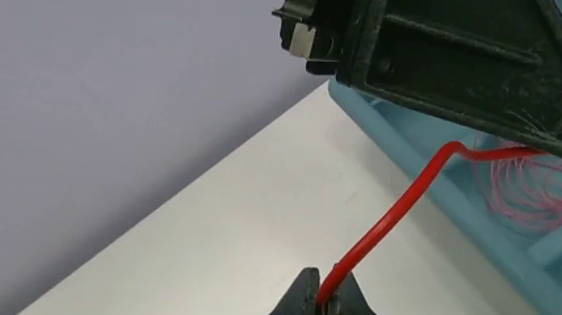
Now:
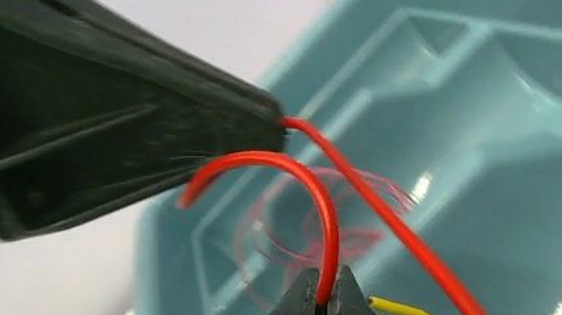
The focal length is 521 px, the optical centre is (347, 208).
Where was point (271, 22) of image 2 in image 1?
out of view
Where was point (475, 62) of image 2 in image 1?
out of view
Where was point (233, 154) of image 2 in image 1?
moved
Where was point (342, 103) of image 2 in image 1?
hidden
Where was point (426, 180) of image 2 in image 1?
out of view
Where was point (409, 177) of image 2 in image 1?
out of view
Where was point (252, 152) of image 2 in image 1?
moved
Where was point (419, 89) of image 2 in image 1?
out of view
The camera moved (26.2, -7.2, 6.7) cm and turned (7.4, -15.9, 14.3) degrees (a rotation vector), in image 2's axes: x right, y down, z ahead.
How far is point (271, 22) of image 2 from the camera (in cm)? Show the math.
Match in image 1: out of view, so can't triangulate
Depth ≈ 58.2 cm
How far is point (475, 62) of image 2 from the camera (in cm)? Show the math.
Match in image 1: out of view, so can't triangulate
Depth ≈ 31.6 cm
